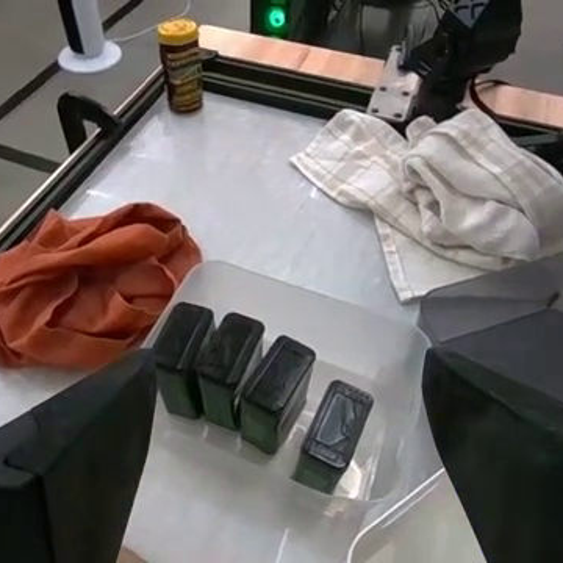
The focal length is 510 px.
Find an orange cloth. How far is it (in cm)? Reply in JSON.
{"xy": [69, 302], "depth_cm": 43.7}
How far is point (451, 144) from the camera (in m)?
0.506
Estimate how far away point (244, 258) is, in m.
0.528
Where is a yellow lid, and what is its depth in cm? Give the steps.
Location: (177, 30)
Edges: (158, 31), (197, 31)
Apparent size = 197 − 158 = 39 px
Real size ≈ 4.7 cm
Depth = focal length × real size ÷ apparent size = 510 × 4.7 ÷ 39 = 61.5 cm
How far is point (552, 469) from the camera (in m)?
0.068
